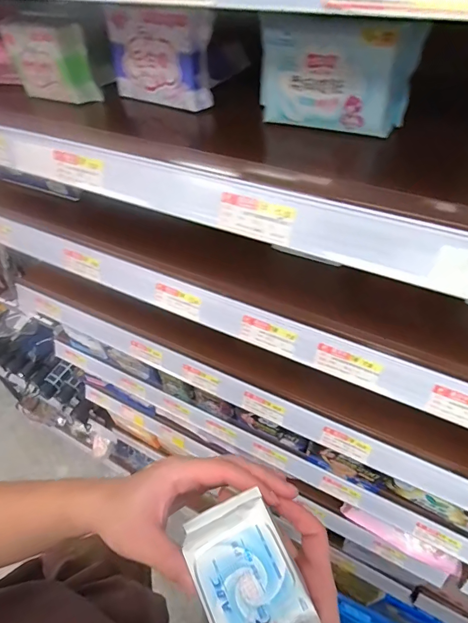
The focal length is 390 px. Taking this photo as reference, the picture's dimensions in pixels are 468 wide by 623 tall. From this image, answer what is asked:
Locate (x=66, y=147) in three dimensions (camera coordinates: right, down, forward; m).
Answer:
(-0.164, -0.160, 0.386)

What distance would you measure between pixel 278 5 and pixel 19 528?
0.430 metres

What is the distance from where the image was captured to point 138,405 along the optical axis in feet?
3.273

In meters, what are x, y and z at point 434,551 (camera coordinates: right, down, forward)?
(0.364, 0.438, 0.709)

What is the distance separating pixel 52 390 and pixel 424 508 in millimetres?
1014

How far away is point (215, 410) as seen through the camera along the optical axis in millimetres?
726

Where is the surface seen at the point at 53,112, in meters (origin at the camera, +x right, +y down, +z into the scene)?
(-0.222, -0.245, 0.485)

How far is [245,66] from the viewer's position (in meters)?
0.456

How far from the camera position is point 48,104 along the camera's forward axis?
0.479 meters

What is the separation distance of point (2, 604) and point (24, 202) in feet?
1.875

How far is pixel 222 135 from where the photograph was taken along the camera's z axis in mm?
420

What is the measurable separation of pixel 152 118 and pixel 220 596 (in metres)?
0.455

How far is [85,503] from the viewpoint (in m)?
0.328

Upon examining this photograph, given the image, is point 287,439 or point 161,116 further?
point 287,439

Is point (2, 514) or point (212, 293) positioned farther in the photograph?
point (212, 293)

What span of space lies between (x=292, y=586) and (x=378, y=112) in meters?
0.364

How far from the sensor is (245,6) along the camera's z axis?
20.5 cm

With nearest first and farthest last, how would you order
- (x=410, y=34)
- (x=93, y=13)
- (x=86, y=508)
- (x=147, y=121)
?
1. (x=410, y=34)
2. (x=86, y=508)
3. (x=93, y=13)
4. (x=147, y=121)

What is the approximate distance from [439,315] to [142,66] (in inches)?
16.17

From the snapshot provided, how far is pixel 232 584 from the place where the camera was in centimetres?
25.3

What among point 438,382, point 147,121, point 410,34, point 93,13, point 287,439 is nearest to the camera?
point 410,34

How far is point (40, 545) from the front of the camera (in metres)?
0.357
